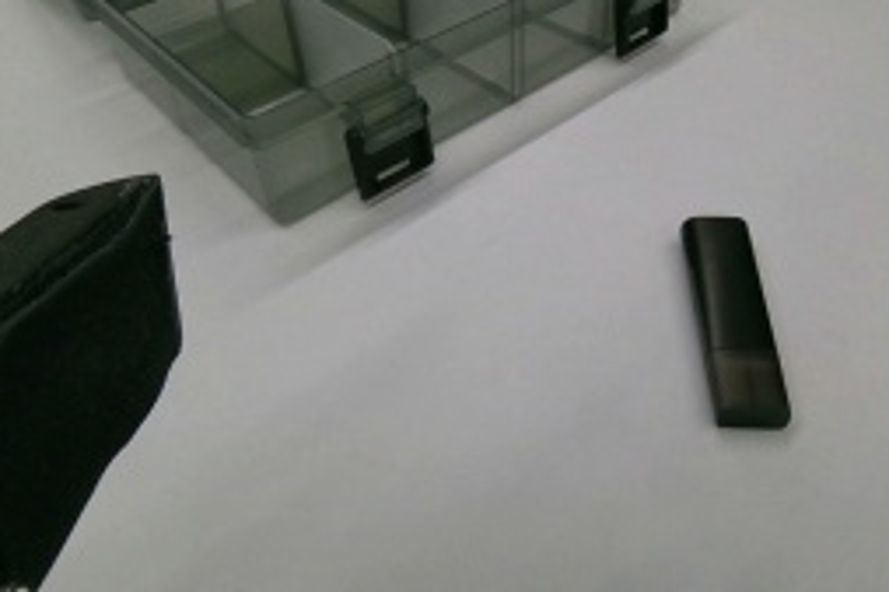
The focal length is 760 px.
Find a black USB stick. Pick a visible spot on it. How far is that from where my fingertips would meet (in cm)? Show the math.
Where the fingertips would meet: at (562, 243), depth: about 11.2 cm
Black USB stick: at (736, 348), depth: about 17.6 cm
Forward = object depth - fingertip depth = 17.6 - 11.2 = 6.4 cm
Right of the fingertips: about 4.7 cm
Down from the fingertips: about 2.8 cm
Straight-line distance = sqrt(forward^2 + right^2 + down^2) = sqrt(6.4^2 + 4.7^2 + 2.8^2) = 8.4 cm
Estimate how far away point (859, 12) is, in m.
0.315
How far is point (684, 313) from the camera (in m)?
0.195
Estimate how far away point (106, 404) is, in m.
0.073
